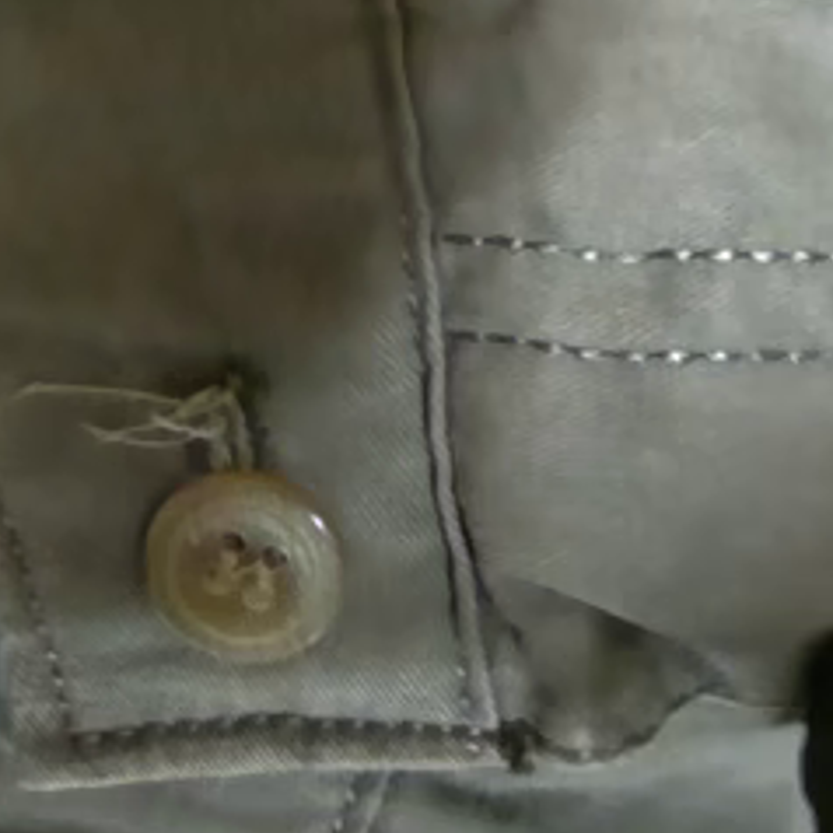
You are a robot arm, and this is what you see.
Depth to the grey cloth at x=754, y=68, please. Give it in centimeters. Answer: 8.8 centimeters
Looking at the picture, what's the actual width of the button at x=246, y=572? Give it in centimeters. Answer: 1.5 centimeters
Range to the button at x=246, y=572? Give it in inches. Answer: 3.6 inches
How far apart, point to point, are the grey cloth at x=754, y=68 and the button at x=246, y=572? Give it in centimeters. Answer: 5.6 centimeters
